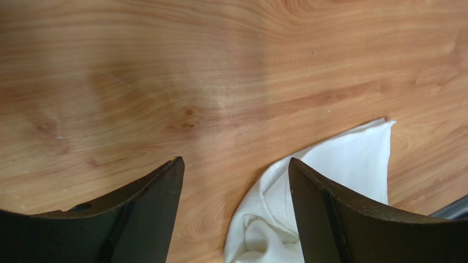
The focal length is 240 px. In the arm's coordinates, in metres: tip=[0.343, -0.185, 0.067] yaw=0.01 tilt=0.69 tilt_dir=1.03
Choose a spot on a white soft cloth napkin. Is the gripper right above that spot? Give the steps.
White soft cloth napkin: at (350, 157)
Where the gripper would land: (209, 136)
Gap right in the image ≈ 0.176 m
Gap up in the image ≈ -0.048 m
Image right, in the arm's axes = (cos(yaw), sin(yaw)) = (cos(0.01), sin(0.01)) = (1.000, 0.010)
Image up, in the arm's axes = (-sin(yaw), cos(yaw)) = (-0.010, 1.000)
Move = gap right · image right + gap up · image up = 0.176 · (1.000, 0.010) + (-0.048) · (-0.010, 1.000) = (0.176, -0.046) m
Target = tip + move = (0.343, -0.185) + (0.176, -0.046) = (0.519, -0.231) m
Distance to move = √(0.176² + (-0.046)²) = 0.182 m
Lined up (within 0.02 m)? 0.182 ≥ 0.02, so no
